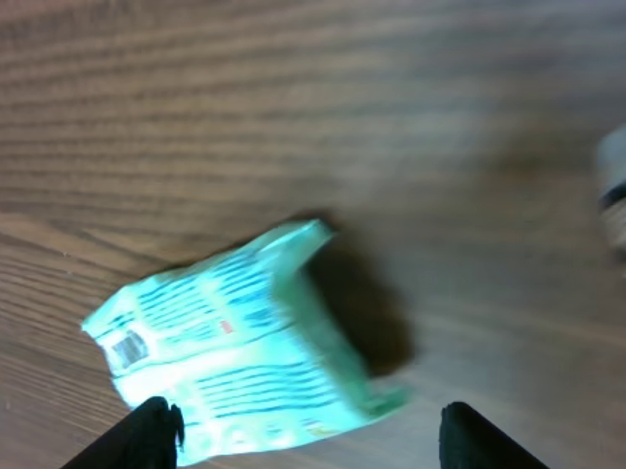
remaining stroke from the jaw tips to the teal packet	5.8 cm
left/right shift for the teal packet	3.4 cm to the left
